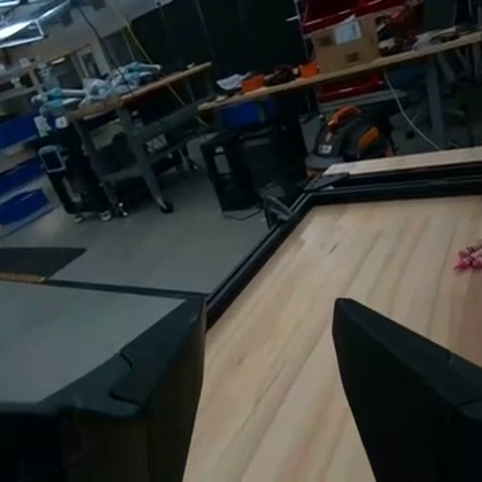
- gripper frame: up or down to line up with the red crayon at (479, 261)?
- down
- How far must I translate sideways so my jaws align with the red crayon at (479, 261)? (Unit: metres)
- 0.236 metres to the right
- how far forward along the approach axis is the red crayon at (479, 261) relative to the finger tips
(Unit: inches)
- 12.1 inches
